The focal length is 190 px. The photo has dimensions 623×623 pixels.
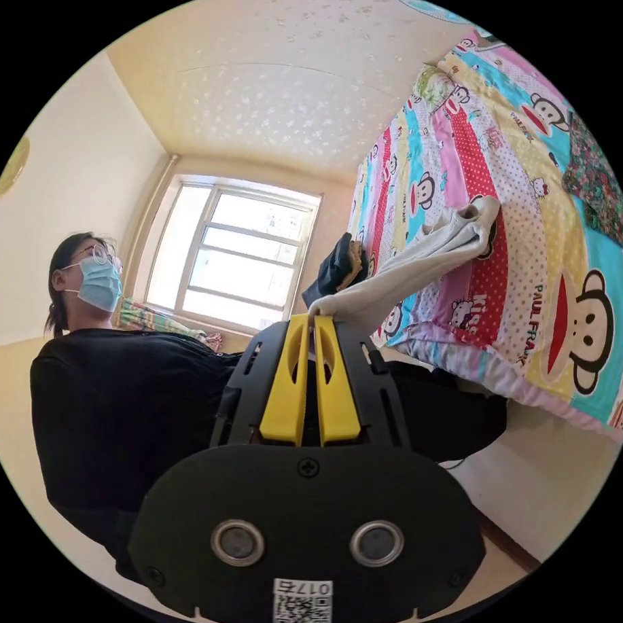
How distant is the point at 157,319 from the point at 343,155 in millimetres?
2688

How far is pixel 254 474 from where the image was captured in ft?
0.129

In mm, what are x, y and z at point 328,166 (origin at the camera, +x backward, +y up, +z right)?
(-1845, 1675, 207)

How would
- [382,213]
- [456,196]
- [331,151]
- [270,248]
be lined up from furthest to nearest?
1. [270,248]
2. [331,151]
3. [382,213]
4. [456,196]

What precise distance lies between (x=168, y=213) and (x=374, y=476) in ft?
10.418

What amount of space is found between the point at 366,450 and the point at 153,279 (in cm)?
303.5

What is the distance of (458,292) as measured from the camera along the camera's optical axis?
1.399 ft

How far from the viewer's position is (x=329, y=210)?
6.881ft

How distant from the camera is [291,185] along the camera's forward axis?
2032 millimetres

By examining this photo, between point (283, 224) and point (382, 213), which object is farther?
point (283, 224)

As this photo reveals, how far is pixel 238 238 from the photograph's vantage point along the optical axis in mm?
2193

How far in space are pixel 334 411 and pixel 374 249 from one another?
1.113m

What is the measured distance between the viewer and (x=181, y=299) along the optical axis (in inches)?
81.95

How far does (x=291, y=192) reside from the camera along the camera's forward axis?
209.7 centimetres

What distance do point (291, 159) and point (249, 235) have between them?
106.3cm

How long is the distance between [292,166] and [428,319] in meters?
2.378

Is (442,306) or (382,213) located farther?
(382,213)

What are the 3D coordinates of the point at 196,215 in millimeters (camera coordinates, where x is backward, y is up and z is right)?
(-2118, 1332, -1553)

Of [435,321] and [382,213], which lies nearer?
[435,321]

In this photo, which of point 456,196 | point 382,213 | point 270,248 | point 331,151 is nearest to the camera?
point 456,196

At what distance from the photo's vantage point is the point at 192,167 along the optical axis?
1.831 m

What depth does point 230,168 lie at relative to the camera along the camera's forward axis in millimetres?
1911

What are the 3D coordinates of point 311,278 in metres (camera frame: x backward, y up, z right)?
(-2.076, 0.360, 0.001)
